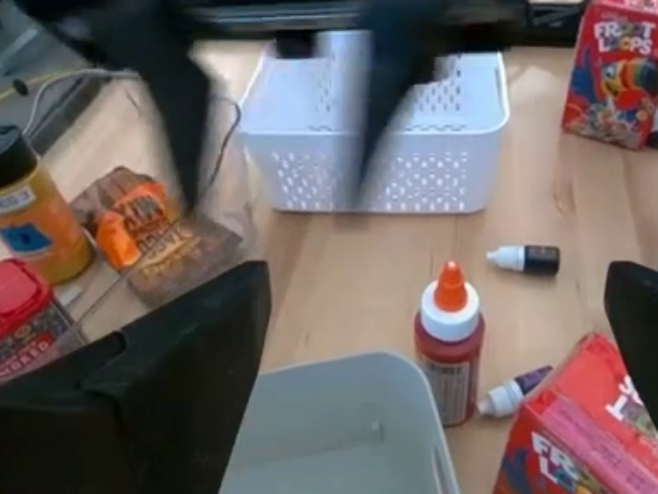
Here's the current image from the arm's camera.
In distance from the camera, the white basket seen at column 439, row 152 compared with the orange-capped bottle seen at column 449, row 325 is farther.
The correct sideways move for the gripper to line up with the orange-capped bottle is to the right.
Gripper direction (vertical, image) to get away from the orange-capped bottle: up.
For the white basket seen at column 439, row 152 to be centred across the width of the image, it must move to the left.
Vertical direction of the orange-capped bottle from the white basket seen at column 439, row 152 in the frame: down
